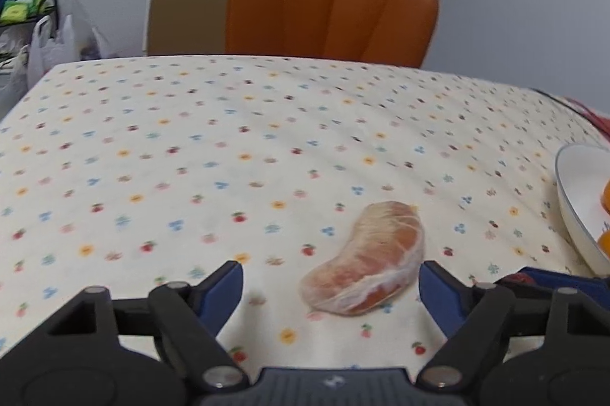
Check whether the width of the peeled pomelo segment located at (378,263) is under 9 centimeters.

yep

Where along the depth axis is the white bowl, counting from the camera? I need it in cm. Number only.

30.0

